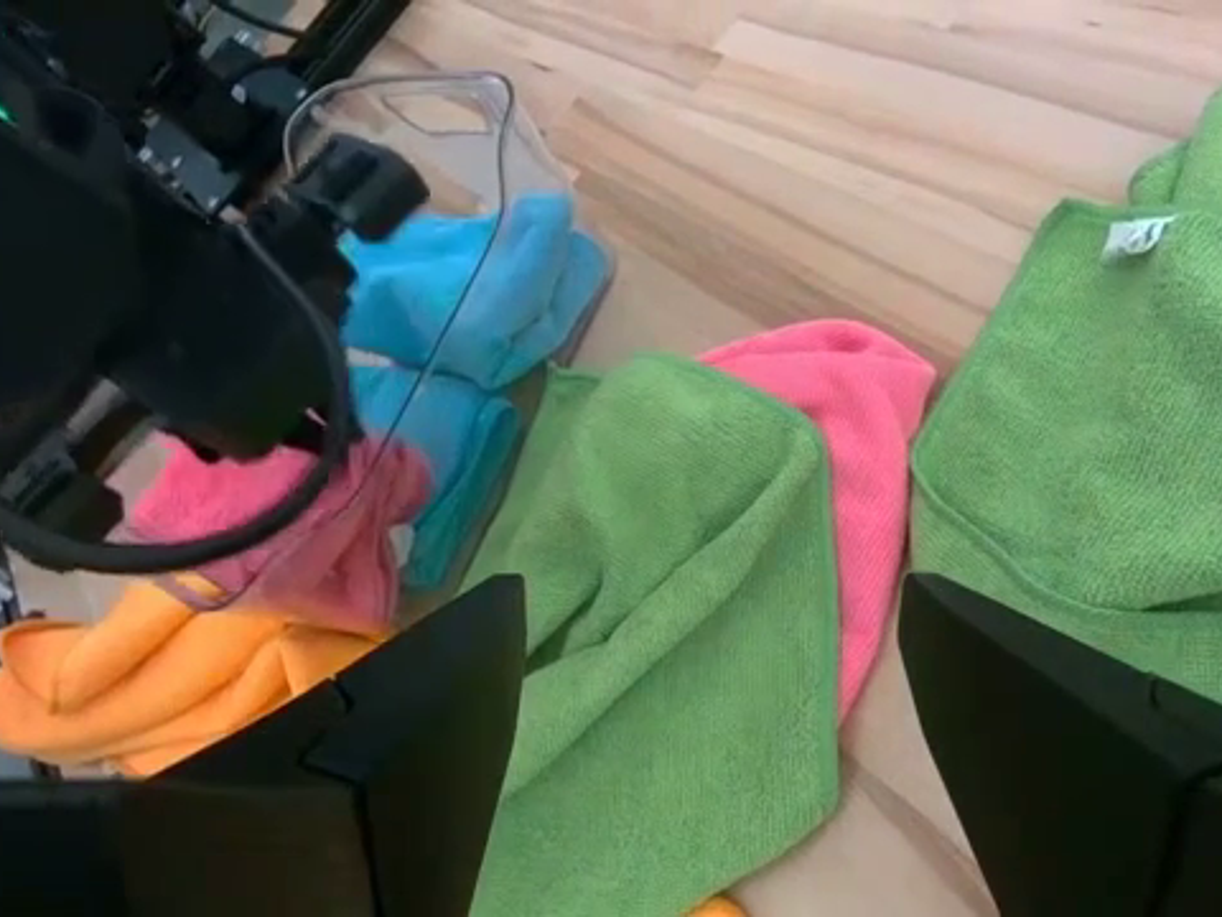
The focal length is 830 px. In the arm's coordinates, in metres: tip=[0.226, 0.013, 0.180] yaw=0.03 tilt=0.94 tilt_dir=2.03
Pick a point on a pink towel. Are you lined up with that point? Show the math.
Pink towel: pixel (833, 368)
Spot straight below the gripper: (978, 758)
Offset right in the image ≈ -0.024 m
Offset up in the image ≈ 0.136 m
Image right, in the arm's axes = (cos(yaw), sin(yaw)) = (cos(0.03), sin(0.03)) = (1.000, 0.030)
Image up, in the arm's axes = (-sin(yaw), cos(yaw)) = (-0.030, 1.000)
Move = offset right × image right + offset up × image up = -0.024 × (1.000, 0.030) + 0.136 × (-0.030, 1.000) = (-0.028, 0.135) m
Target = tip + move = (0.226, 0.013) + (-0.028, 0.135) = (0.198, 0.148) m
Length of the move = √((-0.028)² + 0.135²) = 0.138 m
Lined up (within 0.02 m)? 0.138 ≥ 0.02, so no
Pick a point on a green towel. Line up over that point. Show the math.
Green towel: pixel (663, 533)
Spot straight below the gripper: (978, 758)
Offset right in the image ≈ -0.094 m
Offset up in the image ≈ 0.082 m
Image right, in the arm's axes = (cos(yaw), sin(yaw)) = (cos(0.03), sin(0.03)) = (1.000, 0.030)
Image up, in the arm's axes = (-sin(yaw), cos(yaw)) = (-0.030, 1.000)
Move = offset right × image right + offset up × image up = -0.094 × (1.000, 0.030) + 0.082 × (-0.030, 1.000) = (-0.096, 0.079) m
Target = tip + move = (0.226, 0.013) + (-0.096, 0.079) = (0.130, 0.092) m
Length of the move = √((-0.096)² + 0.079²) = 0.124 m
Already lined up (within 0.02 m)? 0.124 ≥ 0.02, so no
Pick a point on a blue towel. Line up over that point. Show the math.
Blue towel: pixel (543, 276)
Spot straight below the gripper: (978, 758)
Offset right in the image ≈ -0.150 m
Offset up in the image ≈ 0.218 m
Image right, in the arm's axes = (cos(yaw), sin(yaw)) = (cos(0.03), sin(0.03)) = (1.000, 0.030)
Image up, in the arm's axes = (-sin(yaw), cos(yaw)) = (-0.030, 1.000)
Move = offset right × image right + offset up × image up = -0.150 × (1.000, 0.030) + 0.218 × (-0.030, 1.000) = (-0.157, 0.213) m
Target = tip + move = (0.226, 0.013) + (-0.157, 0.213) = (0.069, 0.226) m
Length of the move = √((-0.157)² + 0.213²) = 0.265 m
Already lined up (within 0.02 m)? 0.265 ≥ 0.02, so no
